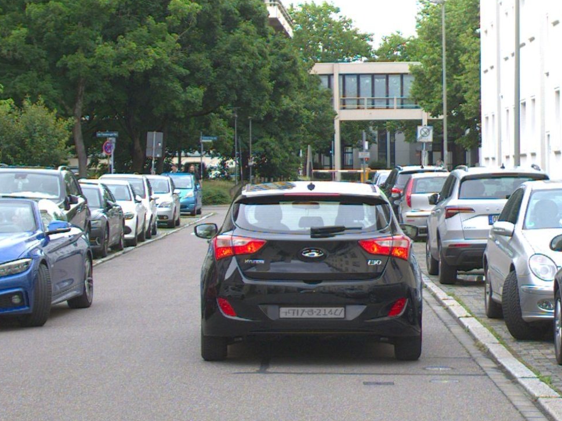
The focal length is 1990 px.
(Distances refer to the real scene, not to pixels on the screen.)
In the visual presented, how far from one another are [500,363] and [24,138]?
56.7 metres

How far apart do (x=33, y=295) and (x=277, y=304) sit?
5.75m

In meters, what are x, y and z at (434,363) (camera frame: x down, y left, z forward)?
(1.21, -1.22, 15.70)

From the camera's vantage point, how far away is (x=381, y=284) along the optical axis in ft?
49.7

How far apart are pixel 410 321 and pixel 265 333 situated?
112cm

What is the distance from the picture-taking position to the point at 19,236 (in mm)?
20972

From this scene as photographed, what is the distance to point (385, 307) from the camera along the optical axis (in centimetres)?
1509

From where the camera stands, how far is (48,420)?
12.4 metres

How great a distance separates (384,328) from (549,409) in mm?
2488

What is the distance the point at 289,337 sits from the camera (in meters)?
15.2

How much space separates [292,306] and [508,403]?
7.75ft

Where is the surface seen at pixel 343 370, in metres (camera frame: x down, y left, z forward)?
(1.23, -0.48, 15.39)

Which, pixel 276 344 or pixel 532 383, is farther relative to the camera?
pixel 276 344

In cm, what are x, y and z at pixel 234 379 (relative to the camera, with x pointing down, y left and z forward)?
(123, 34, 1461)

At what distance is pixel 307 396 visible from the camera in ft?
44.6

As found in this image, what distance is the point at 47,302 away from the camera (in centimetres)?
2037

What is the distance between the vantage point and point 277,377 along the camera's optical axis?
1486 centimetres

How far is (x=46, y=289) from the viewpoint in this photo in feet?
66.7

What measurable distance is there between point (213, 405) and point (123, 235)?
26.0 metres
